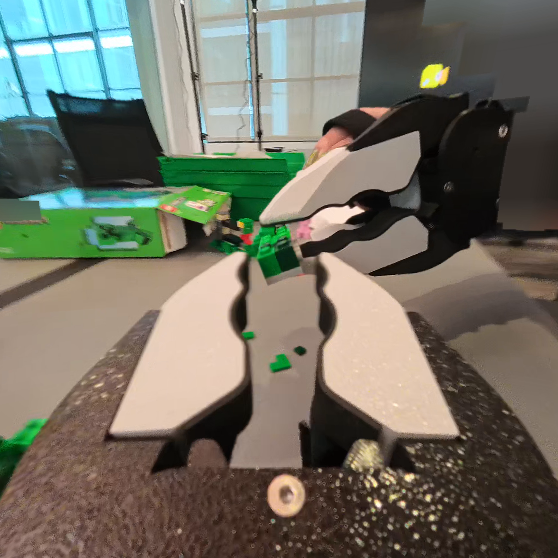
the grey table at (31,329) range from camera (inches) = 12.2
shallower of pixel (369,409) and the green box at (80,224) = pixel (369,409)
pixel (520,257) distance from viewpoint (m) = 2.207
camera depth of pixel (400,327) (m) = 0.088
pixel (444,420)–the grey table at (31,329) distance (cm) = 36.9
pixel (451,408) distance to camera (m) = 0.067
